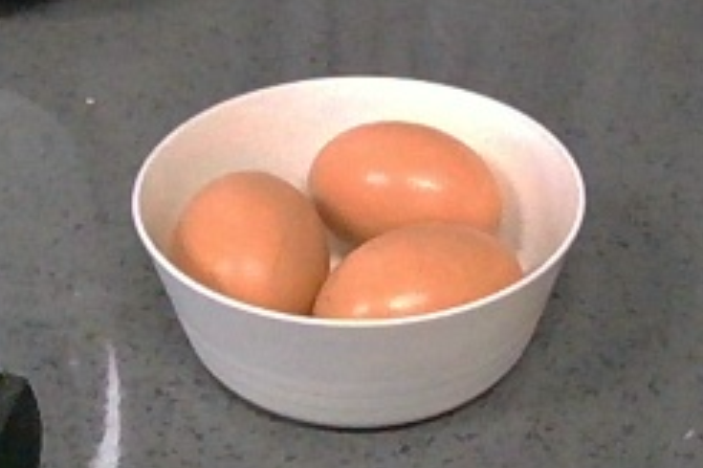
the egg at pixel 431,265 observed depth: 27.6 centimeters
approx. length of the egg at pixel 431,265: 4.6 centimeters
